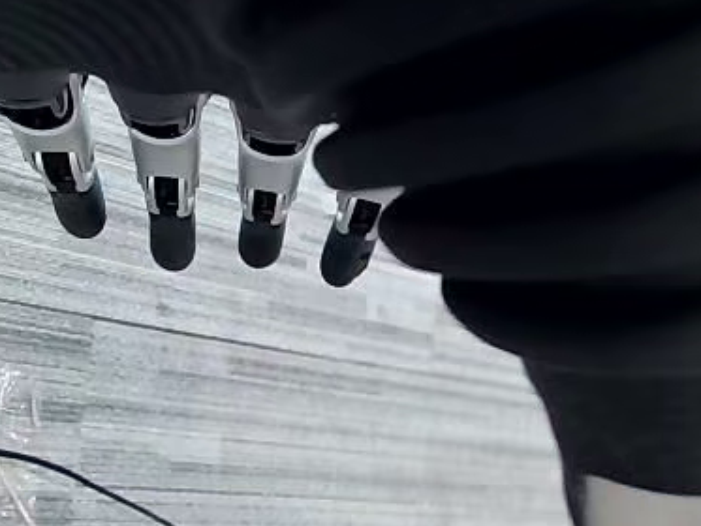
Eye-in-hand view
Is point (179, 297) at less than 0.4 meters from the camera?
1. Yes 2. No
2
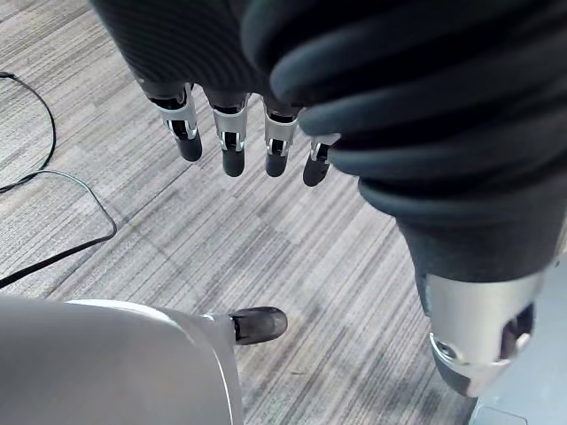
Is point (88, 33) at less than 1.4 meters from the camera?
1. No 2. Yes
2
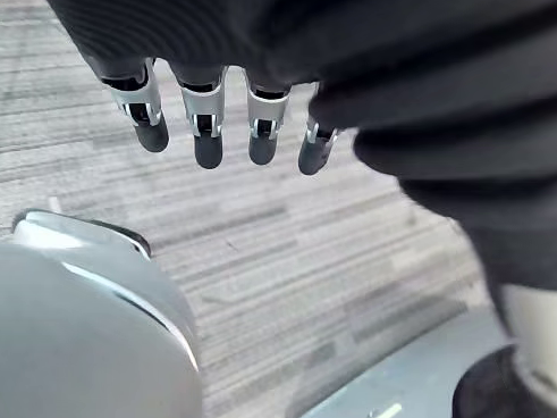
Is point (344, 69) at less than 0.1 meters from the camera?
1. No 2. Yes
2
